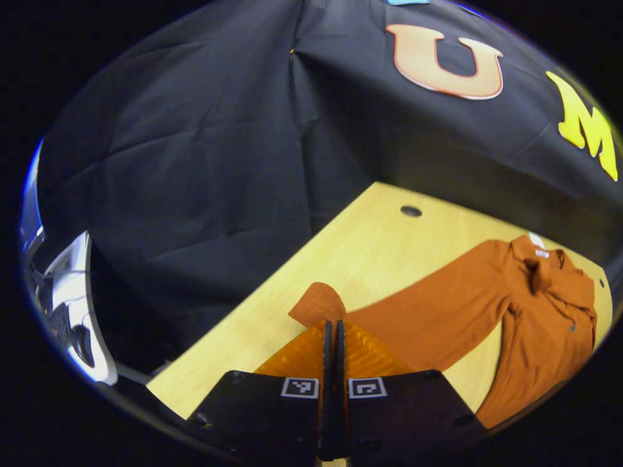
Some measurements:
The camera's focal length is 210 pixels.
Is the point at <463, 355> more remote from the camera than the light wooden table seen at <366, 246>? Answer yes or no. No
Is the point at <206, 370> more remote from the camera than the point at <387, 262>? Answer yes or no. No
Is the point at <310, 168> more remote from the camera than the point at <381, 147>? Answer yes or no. Yes
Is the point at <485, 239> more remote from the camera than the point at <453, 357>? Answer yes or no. Yes
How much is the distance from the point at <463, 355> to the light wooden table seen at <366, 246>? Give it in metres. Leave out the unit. 0.242
